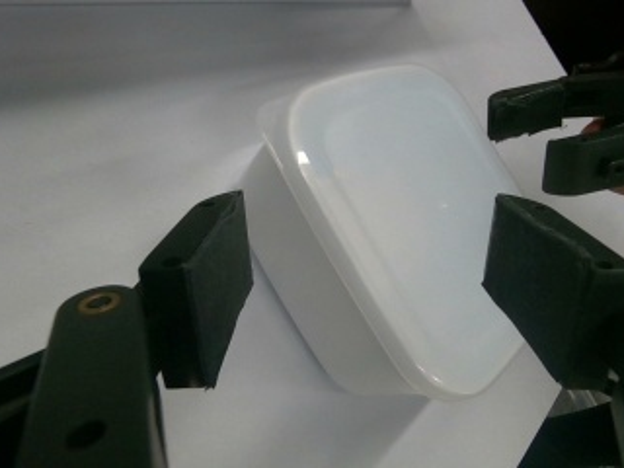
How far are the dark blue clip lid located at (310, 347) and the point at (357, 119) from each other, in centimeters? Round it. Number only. not in view
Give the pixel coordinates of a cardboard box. not in the image
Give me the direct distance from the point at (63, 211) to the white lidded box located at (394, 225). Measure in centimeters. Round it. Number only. 12
